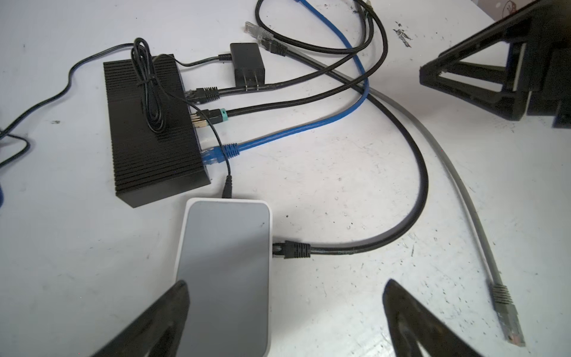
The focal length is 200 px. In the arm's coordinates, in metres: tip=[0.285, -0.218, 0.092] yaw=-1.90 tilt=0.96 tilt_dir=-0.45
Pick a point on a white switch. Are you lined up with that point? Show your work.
White switch: pixel (225, 271)
Where the gripper would land, going straight down: (269, 289)
Gap right in the image ≈ -0.032 m
Gap up in the image ≈ 0.010 m
Image right, in the arm's axes = (cos(yaw), sin(yaw)) = (cos(-1.90), sin(-1.90)) = (-0.323, -0.946)
Image up, in the arm's axes = (-sin(yaw), cos(yaw)) = (0.946, -0.323)
Move = gap right × image right + gap up × image up = -0.032 × (-0.323, -0.946) + 0.010 × (0.946, -0.323) = (0.020, 0.027) m
Target = tip + move = (0.285, -0.218) + (0.020, 0.027) = (0.305, -0.191) m
Distance to move = √(0.020² + 0.027²) = 0.034 m
Lined up (within 0.02 m)? 0.034 ≥ 0.02, so no
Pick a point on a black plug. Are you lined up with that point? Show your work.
Black plug: pixel (291, 250)
Where the gripper would land, going straight down: (269, 289)
Gap right in the image ≈ 0.019 m
Gap up in the image ≈ 0.025 m
Image right, in the arm's axes = (cos(yaw), sin(yaw)) = (cos(-1.90), sin(-1.90)) = (-0.323, -0.946)
Image up, in the arm's axes = (-sin(yaw), cos(yaw)) = (0.946, -0.323)
Move = gap right × image right + gap up × image up = 0.019 × (-0.323, -0.946) + 0.025 × (0.946, -0.323) = (0.018, -0.026) m
Target = tip + move = (0.285, -0.218) + (0.018, -0.026) = (0.303, -0.244) m
Distance to move = √(0.018² + (-0.026)²) = 0.032 m
Lined up (within 0.02 m)? 0.032 ≥ 0.02, so no
